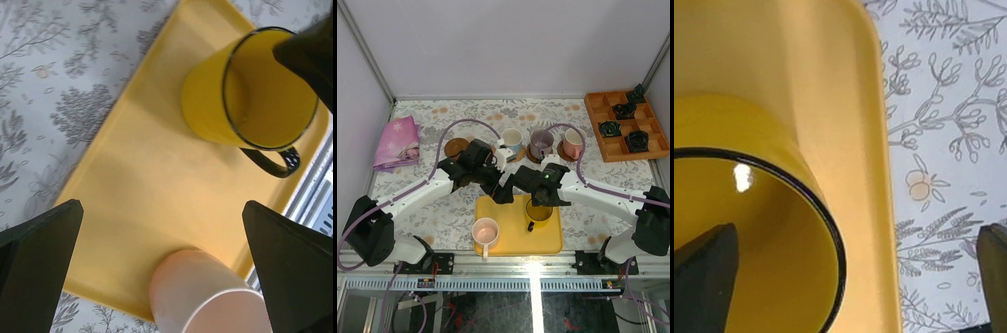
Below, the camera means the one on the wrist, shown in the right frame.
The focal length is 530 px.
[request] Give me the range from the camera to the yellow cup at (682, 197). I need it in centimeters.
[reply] 23.6 cm.
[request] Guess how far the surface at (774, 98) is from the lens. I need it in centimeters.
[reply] 23.0 cm.
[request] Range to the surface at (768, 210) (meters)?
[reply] 0.241 m.
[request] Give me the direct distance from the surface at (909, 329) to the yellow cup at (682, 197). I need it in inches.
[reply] 5.8 in.
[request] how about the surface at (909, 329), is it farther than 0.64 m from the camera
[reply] No.
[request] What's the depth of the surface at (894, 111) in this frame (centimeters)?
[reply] 24.7 cm.
